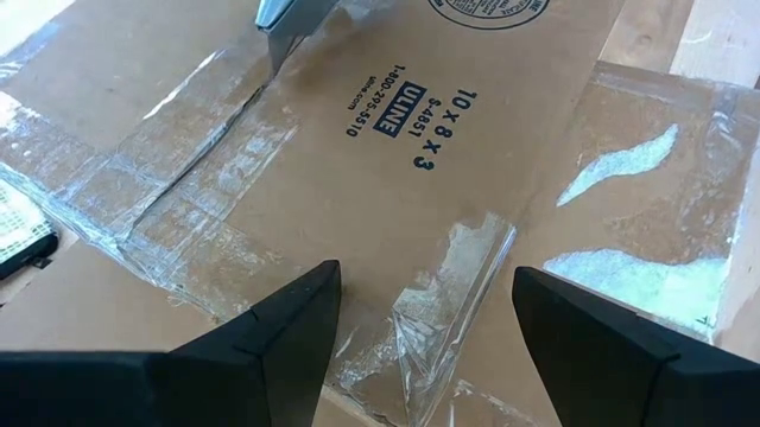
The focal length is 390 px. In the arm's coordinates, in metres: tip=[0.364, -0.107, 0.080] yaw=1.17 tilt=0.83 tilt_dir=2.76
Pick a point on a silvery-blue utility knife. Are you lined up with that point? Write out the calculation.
Silvery-blue utility knife: pixel (286, 21)
Spot straight below the gripper: (418, 286)
Error right in the image ≈ -0.043 m
Error up in the image ≈ 0.087 m
Image right, in the arm's axes = (cos(yaw), sin(yaw)) = (cos(1.17), sin(1.17)) = (0.390, 0.921)
Image up, in the arm's axes = (-sin(yaw), cos(yaw)) = (-0.921, 0.390)
Move = error right × image right + error up × image up = -0.043 × (0.390, 0.921) + 0.087 × (-0.921, 0.390) = (-0.097, -0.006) m
Target = tip + move = (0.364, -0.107) + (-0.097, -0.006) = (0.267, -0.113) m
Length of the move = √((-0.097)² + (-0.006)²) = 0.097 m
Lined up (within 0.02 m)? 0.097 ≥ 0.02, so no
